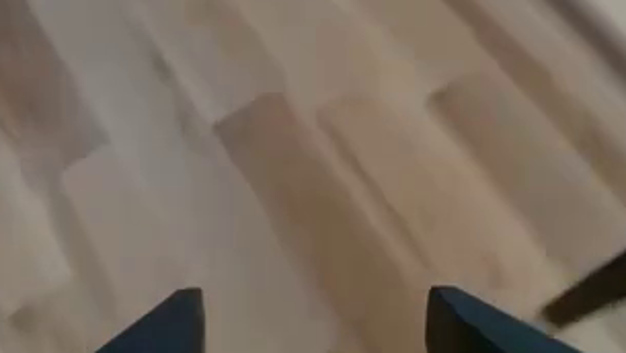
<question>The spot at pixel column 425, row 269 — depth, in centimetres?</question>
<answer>Around 29.3 centimetres.</answer>
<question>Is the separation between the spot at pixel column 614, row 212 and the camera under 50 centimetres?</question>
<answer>Yes.</answer>
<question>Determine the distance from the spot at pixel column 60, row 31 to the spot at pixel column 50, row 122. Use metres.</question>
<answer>Around 0.051 metres.</answer>
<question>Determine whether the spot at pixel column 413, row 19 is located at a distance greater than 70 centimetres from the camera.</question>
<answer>No.</answer>
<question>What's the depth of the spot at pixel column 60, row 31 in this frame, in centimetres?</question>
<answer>Around 33.4 centimetres.</answer>
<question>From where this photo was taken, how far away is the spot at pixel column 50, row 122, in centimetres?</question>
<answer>Around 31.5 centimetres.</answer>
